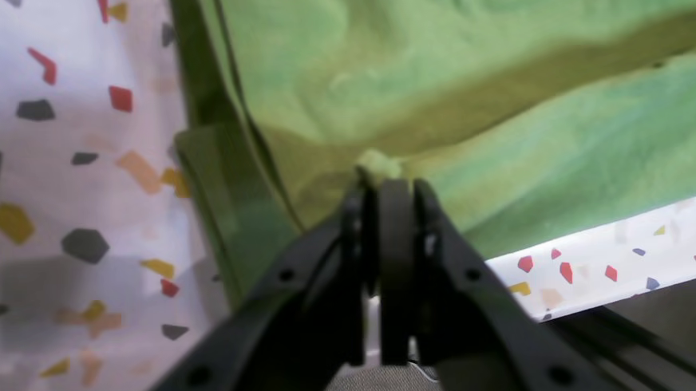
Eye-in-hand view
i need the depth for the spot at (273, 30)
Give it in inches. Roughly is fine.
The spot at (273, 30) appears at a camera distance of 7 inches.
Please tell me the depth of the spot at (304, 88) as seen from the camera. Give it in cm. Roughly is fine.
The spot at (304, 88) lies at roughly 17 centimeters from the camera.
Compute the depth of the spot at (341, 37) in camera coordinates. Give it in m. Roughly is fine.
The camera sees the spot at (341, 37) at a depth of 0.18 meters.
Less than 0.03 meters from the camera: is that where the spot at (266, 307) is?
no
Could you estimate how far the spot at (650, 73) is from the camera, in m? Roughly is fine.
The spot at (650, 73) lies at roughly 0.20 meters from the camera.
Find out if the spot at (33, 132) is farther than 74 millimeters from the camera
yes
